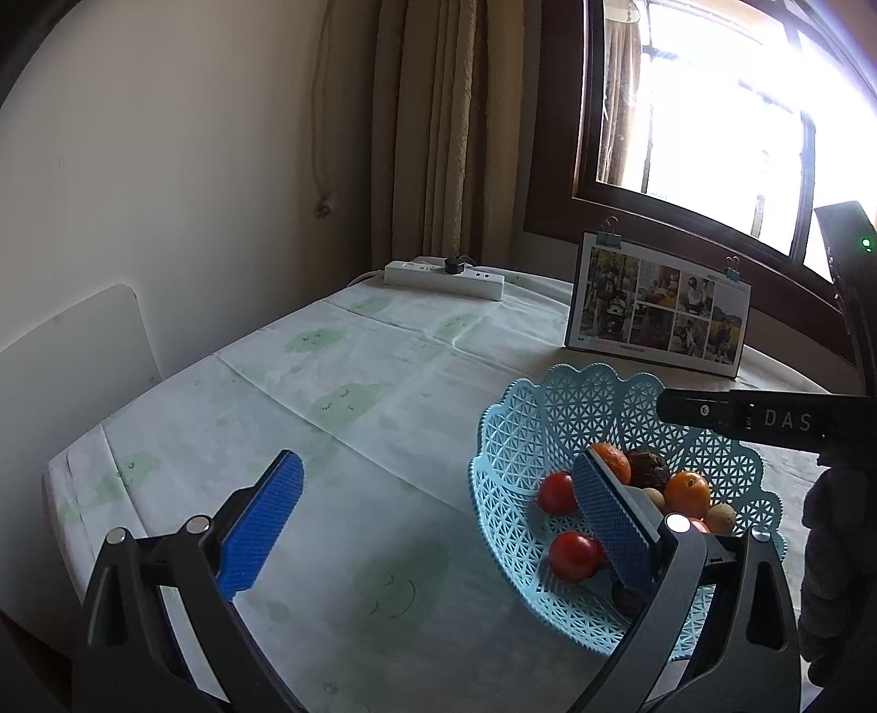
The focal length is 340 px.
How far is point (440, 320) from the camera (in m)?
0.42
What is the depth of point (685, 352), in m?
0.36
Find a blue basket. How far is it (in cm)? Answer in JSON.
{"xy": [531, 434], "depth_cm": 21.6}
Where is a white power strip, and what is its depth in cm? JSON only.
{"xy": [473, 283], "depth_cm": 49.4}
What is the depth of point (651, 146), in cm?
70.7
